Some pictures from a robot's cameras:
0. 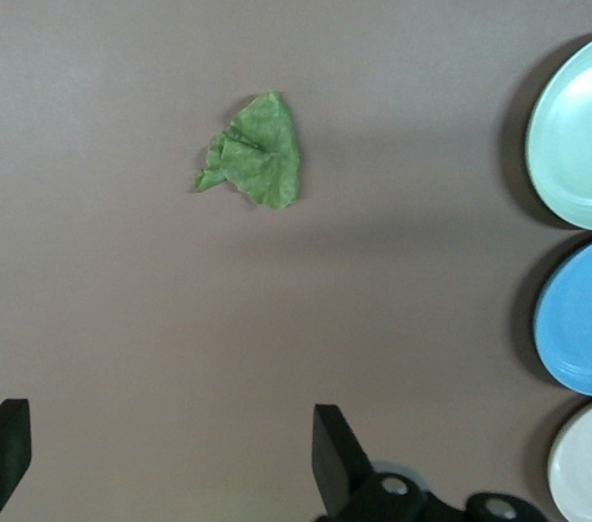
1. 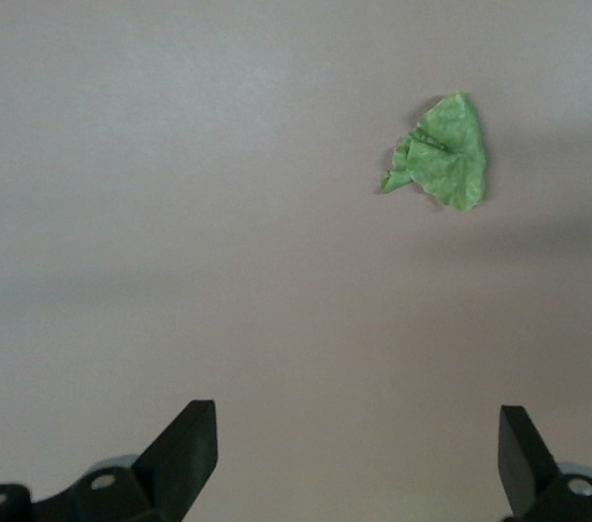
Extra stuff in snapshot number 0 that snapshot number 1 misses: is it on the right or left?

Right.

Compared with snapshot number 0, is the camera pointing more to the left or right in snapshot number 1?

Left.

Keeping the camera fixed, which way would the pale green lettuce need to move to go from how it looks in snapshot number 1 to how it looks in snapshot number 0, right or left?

Left.

